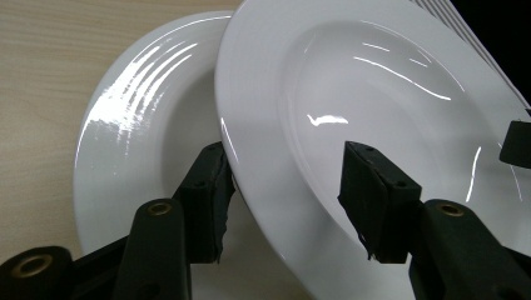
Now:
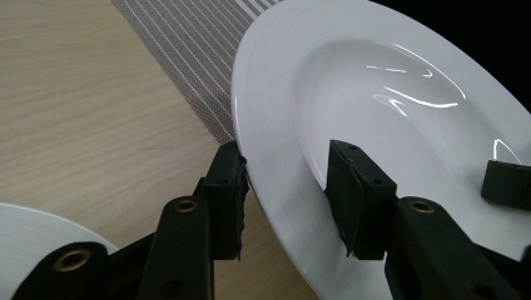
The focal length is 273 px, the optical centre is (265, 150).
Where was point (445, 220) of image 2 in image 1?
on the gripper
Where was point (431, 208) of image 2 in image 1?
on the gripper
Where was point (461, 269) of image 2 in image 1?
on the gripper
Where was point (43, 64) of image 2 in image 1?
out of view
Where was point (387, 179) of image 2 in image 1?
on the gripper
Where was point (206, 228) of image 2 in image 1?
on the gripper
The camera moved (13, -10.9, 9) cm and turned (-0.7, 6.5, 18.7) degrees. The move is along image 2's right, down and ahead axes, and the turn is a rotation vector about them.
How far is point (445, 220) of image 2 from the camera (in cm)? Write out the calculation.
Same point in image 1: it moves with the camera, so can't triangulate
Depth ≈ 6.3 cm
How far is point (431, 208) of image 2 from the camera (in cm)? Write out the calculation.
Same point in image 1: it moves with the camera, so can't triangulate
Depth ≈ 6.8 cm
